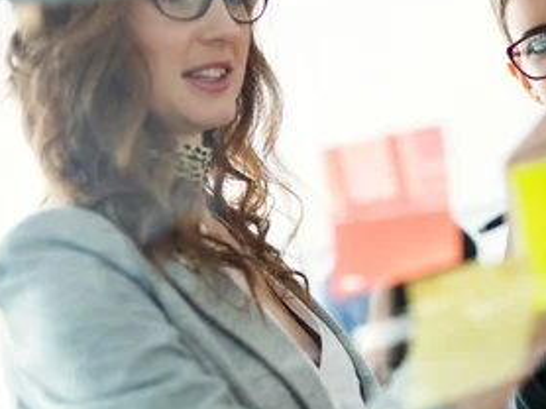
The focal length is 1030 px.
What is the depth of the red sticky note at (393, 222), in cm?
73.5
